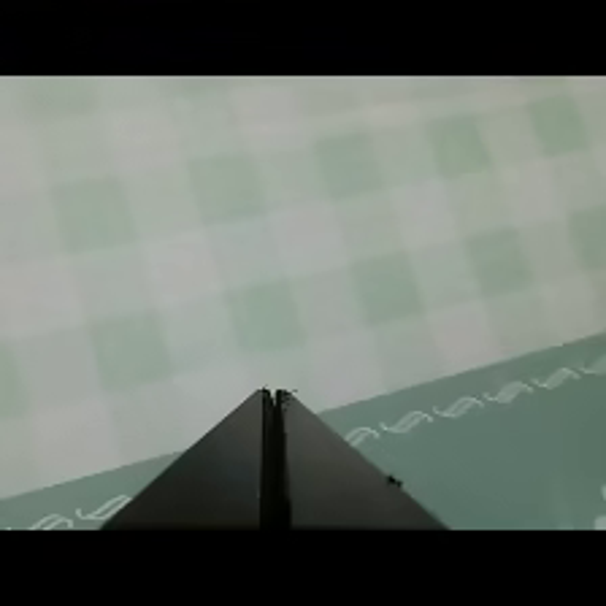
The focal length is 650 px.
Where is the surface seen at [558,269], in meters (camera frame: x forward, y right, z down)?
(0.415, 0.176, -0.028)

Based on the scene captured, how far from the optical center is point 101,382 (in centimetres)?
34.2

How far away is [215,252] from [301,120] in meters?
0.099

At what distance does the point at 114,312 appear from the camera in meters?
0.349

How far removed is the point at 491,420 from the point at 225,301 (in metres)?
0.172

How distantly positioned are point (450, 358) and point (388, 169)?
12.2 cm

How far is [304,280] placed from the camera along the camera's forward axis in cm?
37.6

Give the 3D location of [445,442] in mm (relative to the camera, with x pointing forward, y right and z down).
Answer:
(377, 94, 75)

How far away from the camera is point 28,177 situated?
0.350 m

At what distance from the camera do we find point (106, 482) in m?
0.335

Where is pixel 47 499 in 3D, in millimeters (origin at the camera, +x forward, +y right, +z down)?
(328, -119, 94)

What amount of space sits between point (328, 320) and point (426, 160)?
0.402 ft

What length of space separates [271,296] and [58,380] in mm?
123

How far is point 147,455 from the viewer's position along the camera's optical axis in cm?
34.2

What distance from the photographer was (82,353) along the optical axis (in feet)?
1.124

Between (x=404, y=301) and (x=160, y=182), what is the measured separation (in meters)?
0.157

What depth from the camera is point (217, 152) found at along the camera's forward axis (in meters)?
0.376

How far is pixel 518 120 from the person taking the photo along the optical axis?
0.428 m
